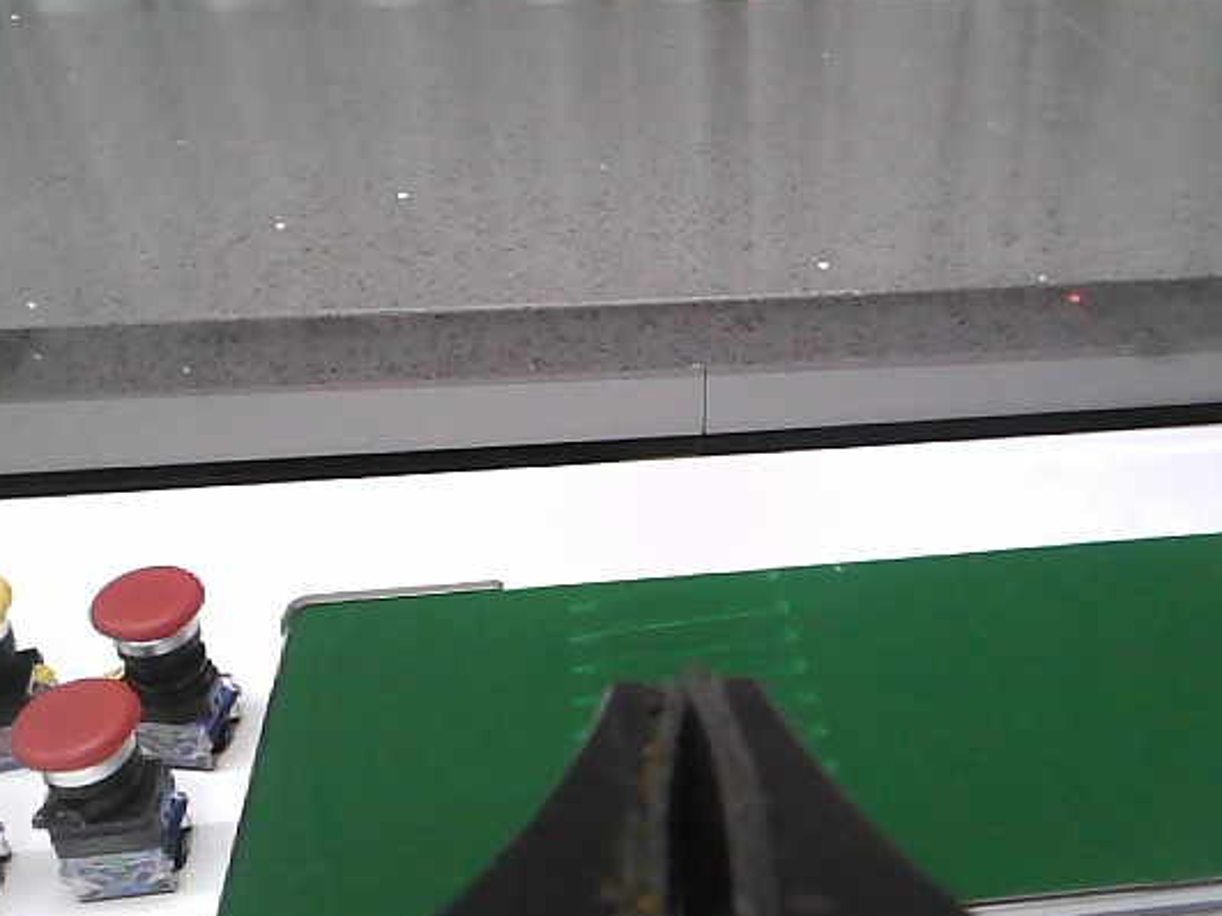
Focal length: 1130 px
Measured side to side, is the red button at (146, 604) larger than 7.2cm? no
Compute the depth of the red button at (146, 604) in camera coordinates. Reply in plain English. The photo places the red button at (146, 604) at a depth of 40.7cm.
